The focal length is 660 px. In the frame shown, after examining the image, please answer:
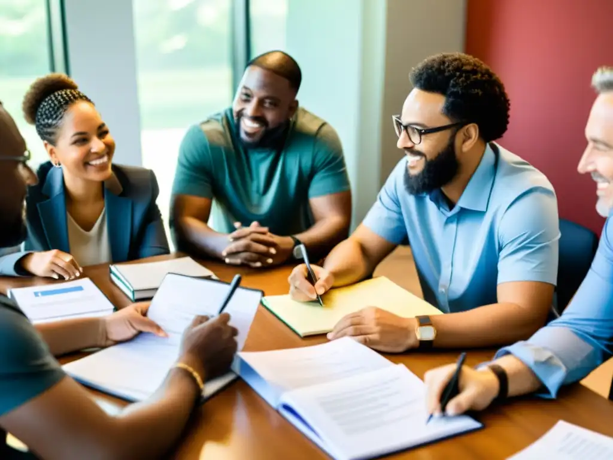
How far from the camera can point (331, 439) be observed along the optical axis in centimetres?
104

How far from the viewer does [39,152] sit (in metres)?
3.58

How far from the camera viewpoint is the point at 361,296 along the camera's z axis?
5.57 ft

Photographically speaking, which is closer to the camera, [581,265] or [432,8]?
[581,265]

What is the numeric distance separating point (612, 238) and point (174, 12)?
10.8 feet

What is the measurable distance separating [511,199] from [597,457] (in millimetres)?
799

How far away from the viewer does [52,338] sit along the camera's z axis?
1.37 metres

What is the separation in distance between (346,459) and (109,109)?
2.91 m

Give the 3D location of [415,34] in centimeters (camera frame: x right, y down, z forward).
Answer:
(61, -109, 368)

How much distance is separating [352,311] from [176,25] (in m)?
2.98

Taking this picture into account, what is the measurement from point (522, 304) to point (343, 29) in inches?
103

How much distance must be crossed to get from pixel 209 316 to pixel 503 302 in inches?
27.5

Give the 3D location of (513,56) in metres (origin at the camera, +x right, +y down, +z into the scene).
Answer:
(1.10, -0.93, 3.53)

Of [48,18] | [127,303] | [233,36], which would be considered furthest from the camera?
[233,36]

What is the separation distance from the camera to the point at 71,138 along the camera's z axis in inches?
81.7

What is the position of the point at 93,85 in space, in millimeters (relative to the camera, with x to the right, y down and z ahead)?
(-1110, -751, 3451)

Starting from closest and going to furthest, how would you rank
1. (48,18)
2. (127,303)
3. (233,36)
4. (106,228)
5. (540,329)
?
(540,329) → (127,303) → (106,228) → (48,18) → (233,36)

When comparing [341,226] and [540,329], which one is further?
[341,226]

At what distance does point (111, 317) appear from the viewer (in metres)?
1.43

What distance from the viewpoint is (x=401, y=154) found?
382 cm

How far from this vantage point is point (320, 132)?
2.52 m

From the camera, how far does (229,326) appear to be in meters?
1.27

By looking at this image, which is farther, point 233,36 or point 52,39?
point 233,36
